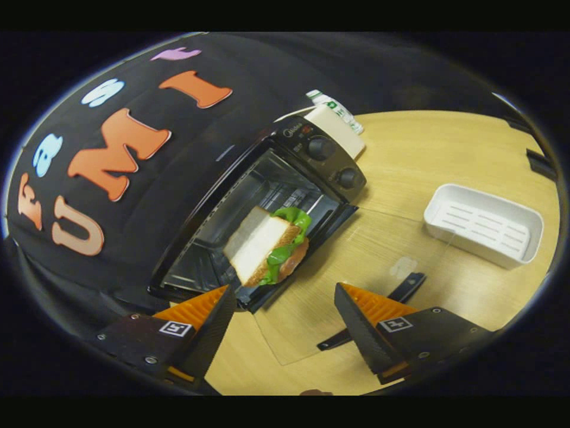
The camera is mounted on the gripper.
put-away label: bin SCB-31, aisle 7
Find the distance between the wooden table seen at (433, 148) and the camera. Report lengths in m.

0.232 meters

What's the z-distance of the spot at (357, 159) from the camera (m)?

0.365 meters

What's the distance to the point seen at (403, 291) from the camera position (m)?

0.164 meters

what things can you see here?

toaster oven, sandwich, white plastic basket, table, colorful letters, gripper fingers

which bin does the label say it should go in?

bin SCB-31

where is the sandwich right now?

it's in the open toaster oven, sticking out of the front.

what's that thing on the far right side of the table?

a white plastic basket with slots in the bottom

